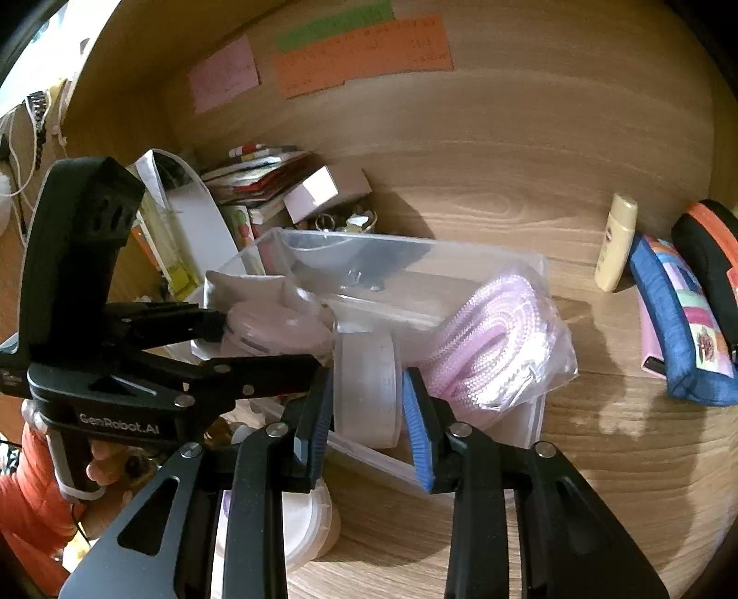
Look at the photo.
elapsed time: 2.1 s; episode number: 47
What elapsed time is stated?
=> 2.1 s
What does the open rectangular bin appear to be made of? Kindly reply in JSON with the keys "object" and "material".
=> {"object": "open rectangular bin", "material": "clear plastic"}
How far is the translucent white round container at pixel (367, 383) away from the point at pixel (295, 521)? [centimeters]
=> It's about 7 centimetres.
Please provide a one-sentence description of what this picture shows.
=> A gripper with two dark jaws holds a translucent white round item over a clear bin on a wooden desk, with a second gripper at the left and various stationery and other items nearby.
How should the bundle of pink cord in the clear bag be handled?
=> Grasp it gently, without tearing the bag.
